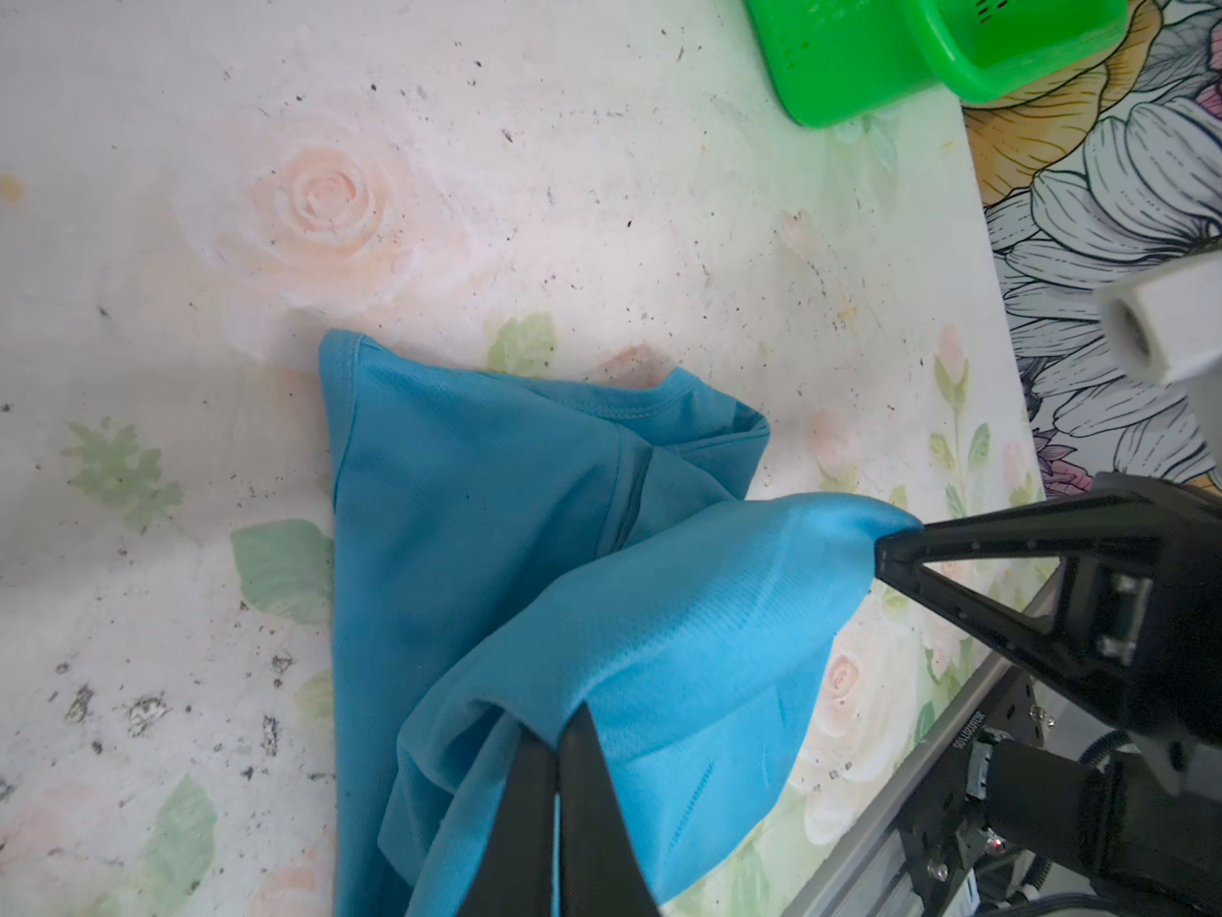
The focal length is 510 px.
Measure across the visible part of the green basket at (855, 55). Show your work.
Real size ≈ 19.2 cm
Opposite edges: (767, 63), (1073, 63)
Size in pixels = 1073 - 767 = 306 px
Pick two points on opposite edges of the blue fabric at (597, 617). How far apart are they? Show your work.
Real size ≈ 16.8 cm
Opposite edges: (334, 625), (853, 611)
Size in pixels = √((853 - 334)² + (625 - 611)²) = 519 px
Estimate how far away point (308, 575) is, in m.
0.18
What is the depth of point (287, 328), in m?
0.18
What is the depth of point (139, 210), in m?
0.17
